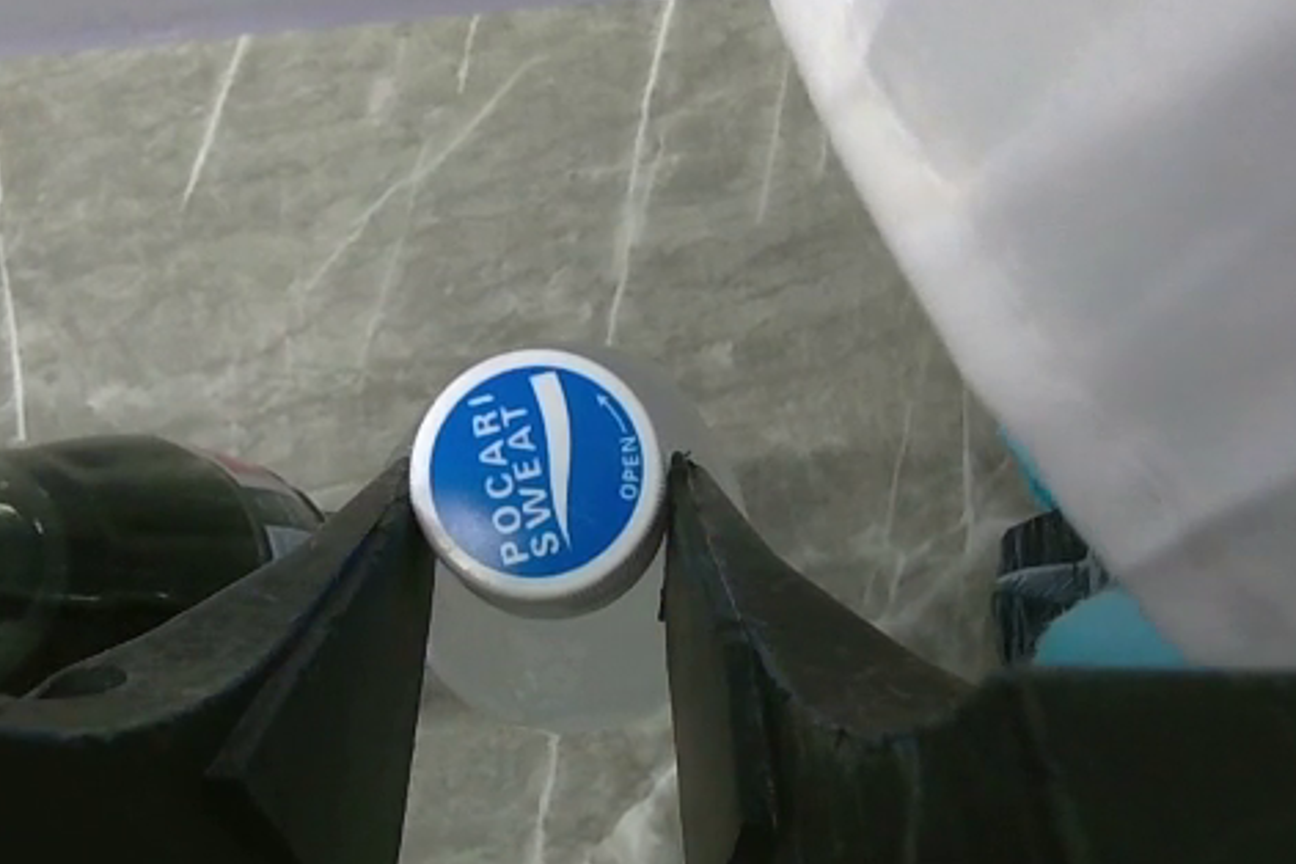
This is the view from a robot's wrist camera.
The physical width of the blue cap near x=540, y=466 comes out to 2.9 cm.
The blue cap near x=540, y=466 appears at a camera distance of 12.4 cm.
